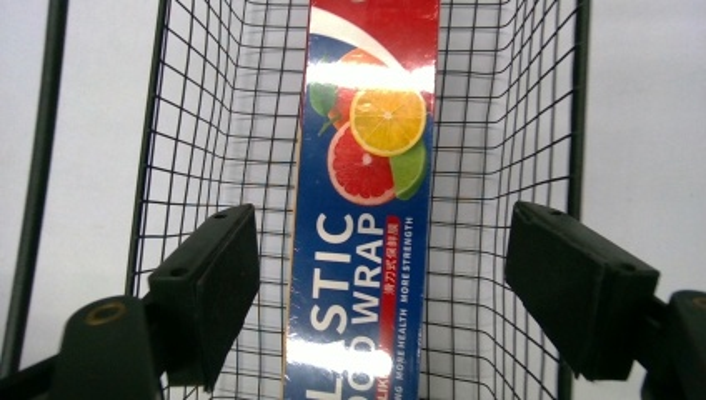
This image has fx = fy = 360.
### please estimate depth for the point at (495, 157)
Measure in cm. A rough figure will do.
19 centimeters

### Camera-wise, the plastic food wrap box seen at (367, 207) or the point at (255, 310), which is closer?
The plastic food wrap box seen at (367, 207)

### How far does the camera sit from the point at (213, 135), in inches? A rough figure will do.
8 inches

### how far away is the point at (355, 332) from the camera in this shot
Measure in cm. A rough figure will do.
13 centimeters

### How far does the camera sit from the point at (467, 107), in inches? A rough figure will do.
7 inches

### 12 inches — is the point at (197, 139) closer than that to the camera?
Yes

